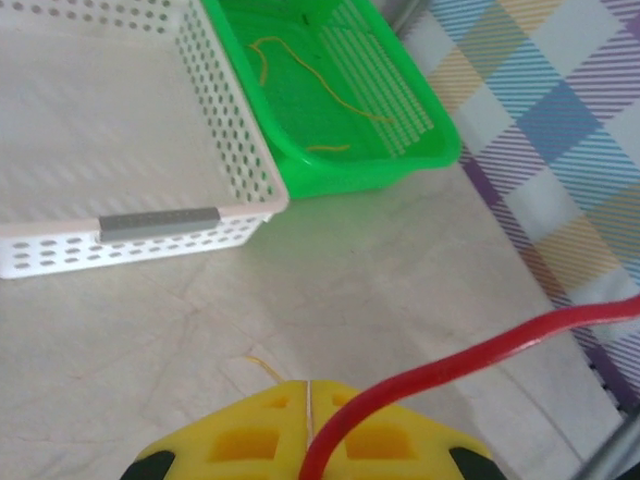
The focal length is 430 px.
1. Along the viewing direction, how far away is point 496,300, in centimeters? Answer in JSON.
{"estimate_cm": 54.9}
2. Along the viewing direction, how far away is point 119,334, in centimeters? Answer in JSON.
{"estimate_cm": 30.8}
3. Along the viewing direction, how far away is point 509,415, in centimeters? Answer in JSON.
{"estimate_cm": 45.8}
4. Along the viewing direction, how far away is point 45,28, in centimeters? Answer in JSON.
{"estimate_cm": 40.7}
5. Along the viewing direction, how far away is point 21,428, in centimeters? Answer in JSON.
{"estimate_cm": 25.2}
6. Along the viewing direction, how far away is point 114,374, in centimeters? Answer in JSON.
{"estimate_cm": 29.3}
